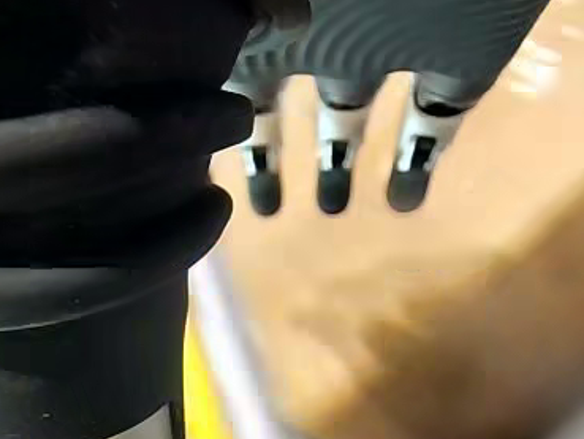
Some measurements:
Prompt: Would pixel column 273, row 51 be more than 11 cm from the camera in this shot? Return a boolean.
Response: false

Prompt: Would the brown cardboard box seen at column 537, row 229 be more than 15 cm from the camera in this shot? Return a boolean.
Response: true

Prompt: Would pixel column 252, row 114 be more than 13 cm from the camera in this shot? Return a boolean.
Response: false

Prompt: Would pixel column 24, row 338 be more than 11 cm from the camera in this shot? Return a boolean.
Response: false

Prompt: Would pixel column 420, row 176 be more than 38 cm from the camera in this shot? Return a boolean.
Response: false

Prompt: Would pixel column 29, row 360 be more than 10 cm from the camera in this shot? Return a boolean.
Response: false

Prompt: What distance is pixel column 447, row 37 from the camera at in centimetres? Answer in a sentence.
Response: That's 9.1 cm.

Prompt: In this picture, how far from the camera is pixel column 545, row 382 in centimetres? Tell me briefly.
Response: 21.4 cm or so.

